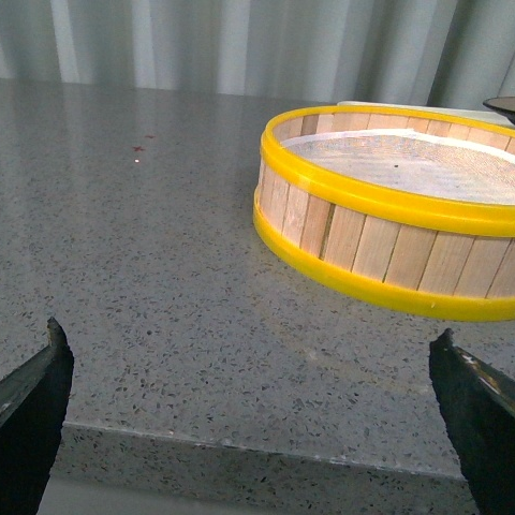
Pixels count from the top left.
How far forward, along the gripper's axis, is the wooden steamer from the tips of the jaws? Roughly is fine. Answer in a sentence.

The approach depth from the fingertips to the wooden steamer is about 12 centimetres.

Relative to my fingertips, how far to the side is the wooden steamer? Roughly is fine. Answer in a sentence.

The horizontal offset in the image from the tool tip to the wooden steamer is 9 centimetres to the right.

